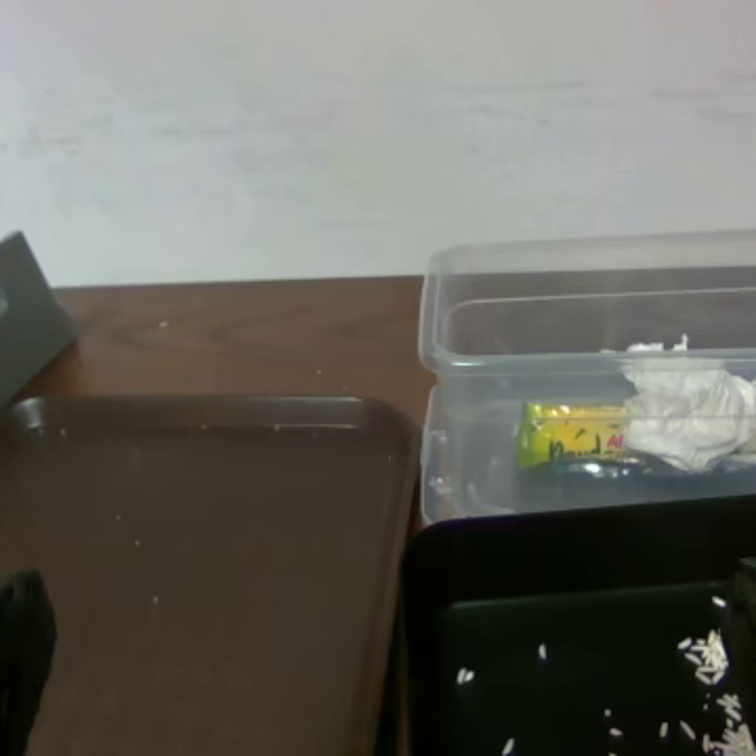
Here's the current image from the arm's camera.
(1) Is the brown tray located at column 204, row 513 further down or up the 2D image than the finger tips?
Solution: up
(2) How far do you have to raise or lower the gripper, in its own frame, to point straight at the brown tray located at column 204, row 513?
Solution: down: 147 millimeters
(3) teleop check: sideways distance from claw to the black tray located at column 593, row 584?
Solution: right: 94 millimeters
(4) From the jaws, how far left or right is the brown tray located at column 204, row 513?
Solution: left: 92 millimeters
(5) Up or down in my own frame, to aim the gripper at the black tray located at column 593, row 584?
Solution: down
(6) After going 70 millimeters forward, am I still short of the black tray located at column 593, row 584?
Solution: yes
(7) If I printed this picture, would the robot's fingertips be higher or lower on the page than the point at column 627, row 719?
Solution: higher
